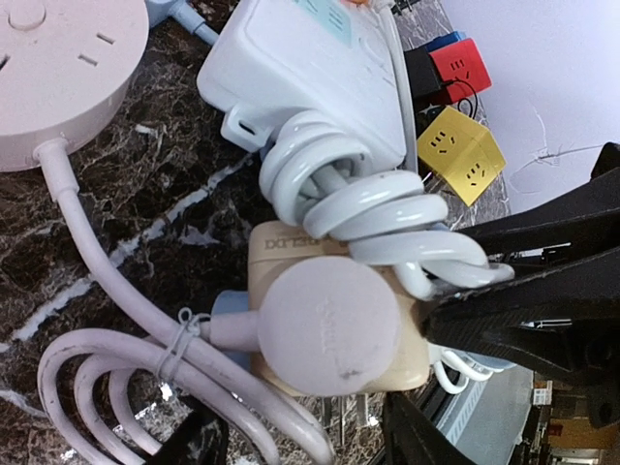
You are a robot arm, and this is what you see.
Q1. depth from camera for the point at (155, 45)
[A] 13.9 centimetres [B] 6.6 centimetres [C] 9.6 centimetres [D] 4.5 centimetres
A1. A

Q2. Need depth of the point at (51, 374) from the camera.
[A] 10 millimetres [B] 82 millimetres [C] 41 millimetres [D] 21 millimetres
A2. B

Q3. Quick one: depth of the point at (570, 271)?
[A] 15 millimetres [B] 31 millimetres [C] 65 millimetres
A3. C

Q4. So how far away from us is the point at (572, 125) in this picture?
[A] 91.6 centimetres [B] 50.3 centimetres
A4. B

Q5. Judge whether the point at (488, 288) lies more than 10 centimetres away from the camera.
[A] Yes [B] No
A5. B

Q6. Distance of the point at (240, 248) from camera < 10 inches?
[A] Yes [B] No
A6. A

